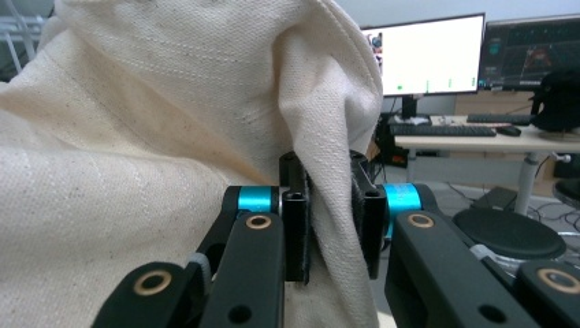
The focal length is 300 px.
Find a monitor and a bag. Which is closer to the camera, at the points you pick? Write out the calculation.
Monitor: at (530, 47), depth: about 138.2 cm
Bag: at (557, 94), depth: about 116.2 cm
Comparison: 116.2 < 138.2
Closer: bag
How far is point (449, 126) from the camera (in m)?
1.41
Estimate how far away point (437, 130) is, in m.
1.36
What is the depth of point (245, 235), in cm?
6.7
